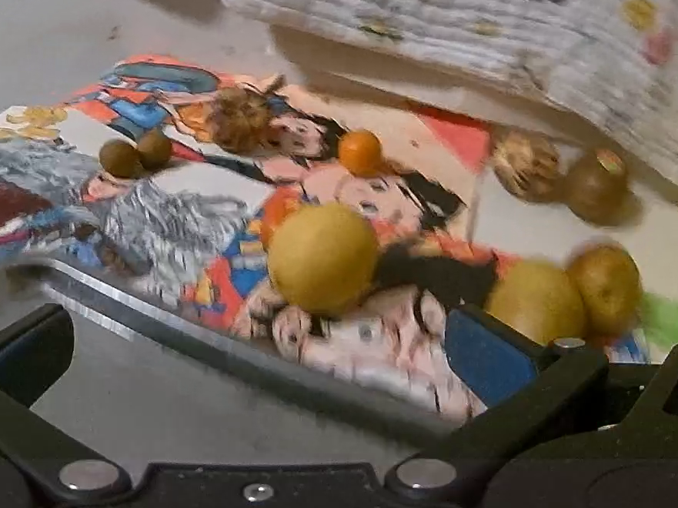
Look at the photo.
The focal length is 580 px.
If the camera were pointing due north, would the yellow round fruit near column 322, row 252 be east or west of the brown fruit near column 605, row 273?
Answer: west
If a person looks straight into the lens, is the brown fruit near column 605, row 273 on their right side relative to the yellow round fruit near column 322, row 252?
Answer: no
